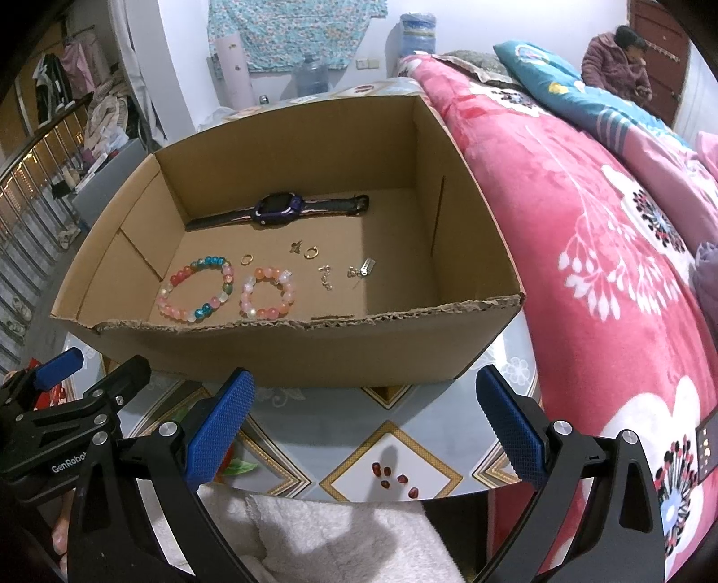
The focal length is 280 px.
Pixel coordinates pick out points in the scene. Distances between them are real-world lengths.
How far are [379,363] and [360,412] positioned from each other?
2.45 inches

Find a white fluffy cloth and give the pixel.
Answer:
[341, 538]

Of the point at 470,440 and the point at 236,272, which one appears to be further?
the point at 236,272

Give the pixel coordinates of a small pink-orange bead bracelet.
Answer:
(267,292)

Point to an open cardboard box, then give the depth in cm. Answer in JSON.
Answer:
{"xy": [278, 353], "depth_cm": 11.0}

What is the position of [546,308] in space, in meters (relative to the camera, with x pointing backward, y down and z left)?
(-0.188, 0.008, -0.150)

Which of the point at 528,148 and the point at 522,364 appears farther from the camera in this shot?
the point at 528,148

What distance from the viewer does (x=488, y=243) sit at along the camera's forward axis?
0.107 metres

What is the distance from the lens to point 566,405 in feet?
0.484

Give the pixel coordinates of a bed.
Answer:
[606,234]

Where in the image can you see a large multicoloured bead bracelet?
(194, 286)

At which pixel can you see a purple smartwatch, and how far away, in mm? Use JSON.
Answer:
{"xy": [278, 208], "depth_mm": 256}

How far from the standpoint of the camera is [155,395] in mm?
173

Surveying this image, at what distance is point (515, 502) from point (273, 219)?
1.052 ft

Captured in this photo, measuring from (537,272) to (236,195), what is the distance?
32.1 cm

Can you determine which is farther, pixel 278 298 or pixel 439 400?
pixel 278 298

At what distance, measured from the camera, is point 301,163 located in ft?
0.809

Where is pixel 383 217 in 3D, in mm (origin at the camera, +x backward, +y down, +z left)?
(-251, -77, -18)

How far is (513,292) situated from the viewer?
0.086 m

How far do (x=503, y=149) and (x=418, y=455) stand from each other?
355 millimetres

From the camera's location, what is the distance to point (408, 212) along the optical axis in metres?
0.252

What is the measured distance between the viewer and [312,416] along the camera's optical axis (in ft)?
0.550

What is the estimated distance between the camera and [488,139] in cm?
30.4
